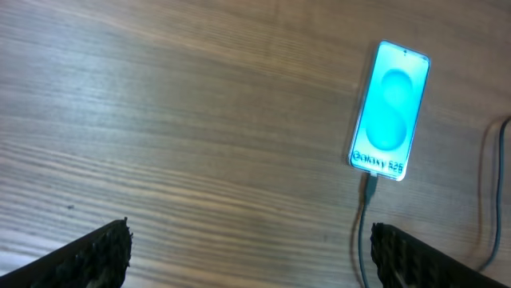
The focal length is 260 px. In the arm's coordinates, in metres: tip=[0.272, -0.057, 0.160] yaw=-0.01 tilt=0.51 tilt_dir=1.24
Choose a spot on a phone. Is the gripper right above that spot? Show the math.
Phone: at (390, 112)
Spot straight below the gripper: (225, 181)
Offset right in the picture ~ 0.186 m
Offset up in the picture ~ 0.078 m
Picture right, in the arm's axes = (cos(yaw), sin(yaw)) = (cos(-0.01), sin(-0.01)) = (1.000, -0.010)
Picture up, in the arm's axes = (-sin(yaw), cos(yaw)) = (0.010, 1.000)
Move = offset right * picture right + offset up * picture up = 0.186 * (1.000, -0.010) + 0.078 * (0.010, 1.000) = (0.187, 0.076) m
New position = tip + move = (0.272, -0.057) + (0.187, 0.076) = (0.459, 0.019) m
Length of the move = sqrt(0.187**2 + 0.076**2) = 0.202 m
Lined up (within 0.02 m)? 0.202 >= 0.02, so no
